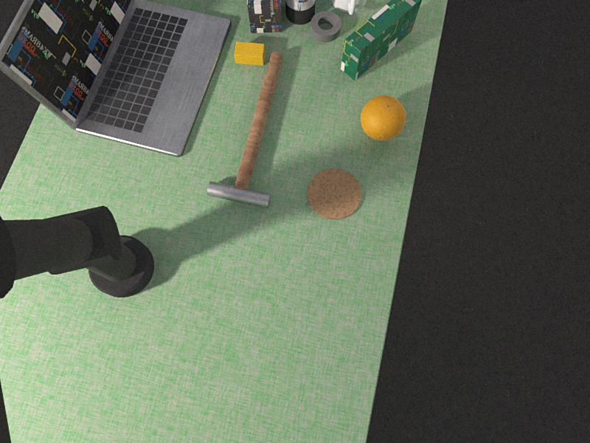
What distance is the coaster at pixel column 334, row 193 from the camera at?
That's 34.0 in.
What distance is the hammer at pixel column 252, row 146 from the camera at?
About 34.2 in.
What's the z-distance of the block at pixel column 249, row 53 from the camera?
36.5 in, roughly.
